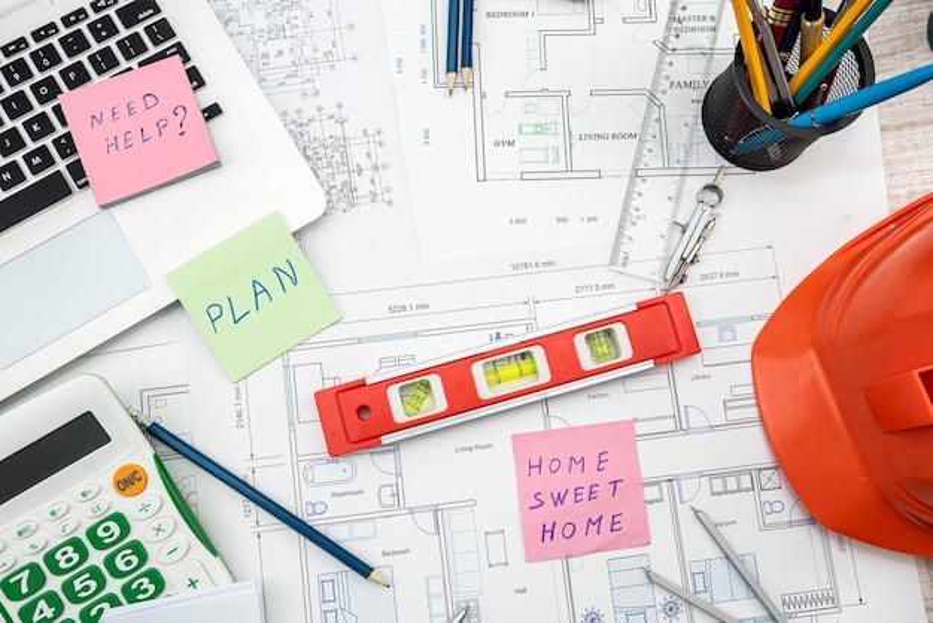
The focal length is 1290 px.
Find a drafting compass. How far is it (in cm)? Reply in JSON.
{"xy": [695, 231], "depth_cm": 76.5}
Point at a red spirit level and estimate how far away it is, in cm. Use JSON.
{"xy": [505, 376], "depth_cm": 74.7}
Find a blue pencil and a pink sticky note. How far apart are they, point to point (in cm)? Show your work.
Blue pencil: at (266, 503), depth ≈ 73.1 cm
Pink sticky note: at (139, 130), depth ≈ 74.2 cm
Difference in the image plane ≈ 22.5 cm
Depth difference = 74.2 - 73.1 = 1.1 cm
Straight-line distance = sqrt(difference in the image plane^2 + depth difference^2) = sqrt(22.5^2 + 1.1^2) = 22.5 cm
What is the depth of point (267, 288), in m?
0.747
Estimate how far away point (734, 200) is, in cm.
77.5
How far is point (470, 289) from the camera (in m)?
0.761
